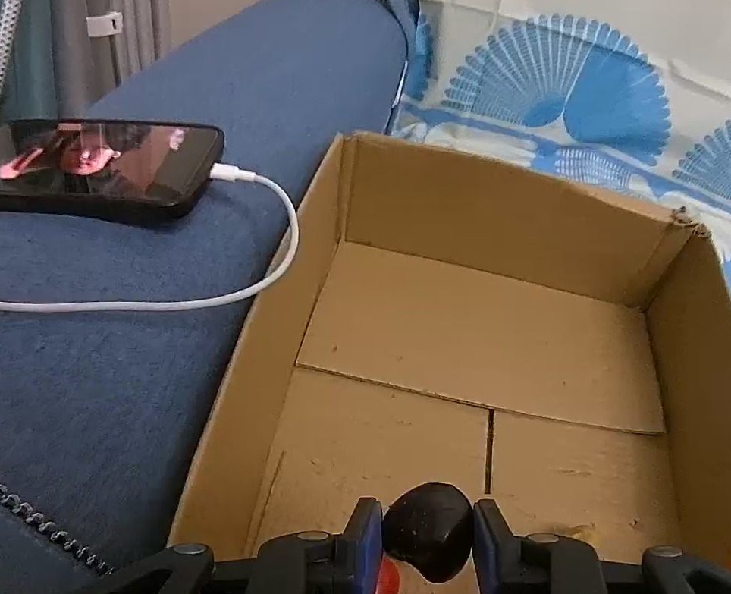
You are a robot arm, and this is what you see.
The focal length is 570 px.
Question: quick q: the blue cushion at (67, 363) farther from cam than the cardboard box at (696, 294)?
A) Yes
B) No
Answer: B

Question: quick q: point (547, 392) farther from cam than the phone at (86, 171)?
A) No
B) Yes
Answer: B

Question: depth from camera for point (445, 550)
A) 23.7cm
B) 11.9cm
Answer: B

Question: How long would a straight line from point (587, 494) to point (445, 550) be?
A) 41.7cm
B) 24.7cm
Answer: B

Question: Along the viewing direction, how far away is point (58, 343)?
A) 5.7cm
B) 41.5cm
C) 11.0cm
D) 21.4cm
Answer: D

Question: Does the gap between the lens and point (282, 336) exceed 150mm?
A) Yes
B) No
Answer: A

